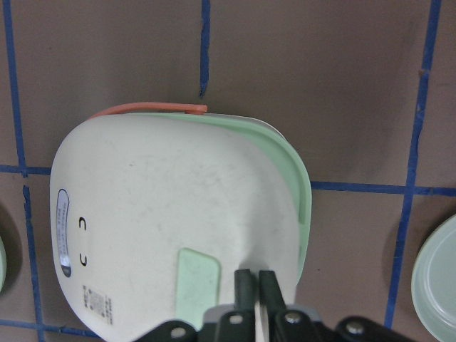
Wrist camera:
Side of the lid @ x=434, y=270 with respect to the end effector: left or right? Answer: right
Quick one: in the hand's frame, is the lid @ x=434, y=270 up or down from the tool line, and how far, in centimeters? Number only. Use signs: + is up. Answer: -9
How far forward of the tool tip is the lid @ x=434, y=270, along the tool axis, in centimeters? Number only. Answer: 26
